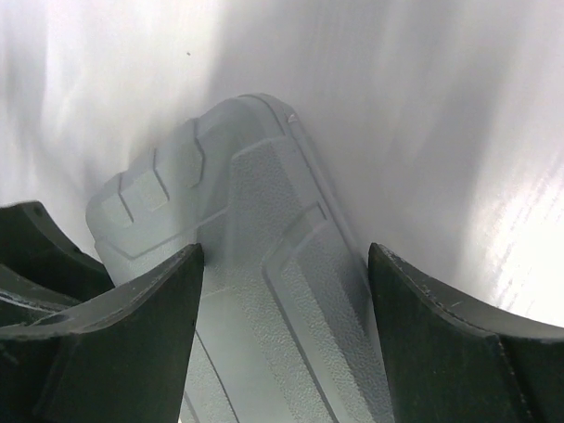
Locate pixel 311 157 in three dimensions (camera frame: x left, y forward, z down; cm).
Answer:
(-1.2, 14.6, -2.2)

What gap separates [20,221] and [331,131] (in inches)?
7.50

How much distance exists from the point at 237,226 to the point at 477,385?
3.70 inches

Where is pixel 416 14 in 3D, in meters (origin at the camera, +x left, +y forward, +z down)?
(-0.049, 0.130, -0.072)

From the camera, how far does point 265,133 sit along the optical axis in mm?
136

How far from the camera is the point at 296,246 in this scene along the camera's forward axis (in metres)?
0.132

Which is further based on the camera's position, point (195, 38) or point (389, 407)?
point (195, 38)

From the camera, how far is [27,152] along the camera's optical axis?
0.869 feet

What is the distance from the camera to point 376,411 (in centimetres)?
12.8

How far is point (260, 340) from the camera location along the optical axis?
14.4 centimetres

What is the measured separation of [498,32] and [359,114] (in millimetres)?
55

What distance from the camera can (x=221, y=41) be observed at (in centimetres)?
17.0

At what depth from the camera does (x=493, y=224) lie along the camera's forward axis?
0.138 m

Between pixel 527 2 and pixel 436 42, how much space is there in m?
0.028

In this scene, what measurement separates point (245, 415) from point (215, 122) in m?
0.125

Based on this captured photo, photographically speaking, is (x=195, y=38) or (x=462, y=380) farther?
(x=195, y=38)

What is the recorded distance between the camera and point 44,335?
59 millimetres

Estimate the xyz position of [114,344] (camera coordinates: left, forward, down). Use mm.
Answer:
(36, 78, 29)

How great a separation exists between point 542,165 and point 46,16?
0.267m

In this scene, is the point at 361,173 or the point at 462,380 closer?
the point at 462,380

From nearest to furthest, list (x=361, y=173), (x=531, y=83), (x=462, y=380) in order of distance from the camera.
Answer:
(x=462, y=380)
(x=531, y=83)
(x=361, y=173)

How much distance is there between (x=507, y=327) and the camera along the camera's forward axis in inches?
2.58

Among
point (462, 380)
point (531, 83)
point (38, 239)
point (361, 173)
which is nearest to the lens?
point (462, 380)
